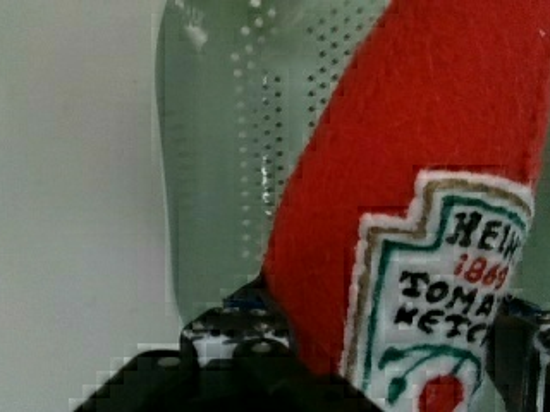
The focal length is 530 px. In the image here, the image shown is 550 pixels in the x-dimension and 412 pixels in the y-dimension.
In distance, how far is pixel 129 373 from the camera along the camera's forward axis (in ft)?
0.33

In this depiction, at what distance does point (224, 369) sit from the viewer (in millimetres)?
111

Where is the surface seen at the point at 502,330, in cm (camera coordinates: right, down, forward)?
(5.6, 3.1, 13.2)

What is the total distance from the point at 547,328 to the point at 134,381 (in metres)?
0.09

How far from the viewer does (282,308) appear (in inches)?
5.30

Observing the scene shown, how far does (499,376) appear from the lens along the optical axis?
13.5cm

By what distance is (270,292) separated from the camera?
16.7cm

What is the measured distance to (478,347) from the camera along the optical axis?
148 mm

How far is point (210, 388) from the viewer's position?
0.10 metres

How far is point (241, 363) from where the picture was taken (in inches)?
4.16

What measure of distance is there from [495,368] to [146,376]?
0.09 m

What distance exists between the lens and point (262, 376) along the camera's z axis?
0.10 meters

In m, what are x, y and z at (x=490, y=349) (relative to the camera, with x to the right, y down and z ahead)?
(0.056, 0.037, 0.139)

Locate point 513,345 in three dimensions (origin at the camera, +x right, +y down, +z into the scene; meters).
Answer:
(0.057, 0.034, 0.130)
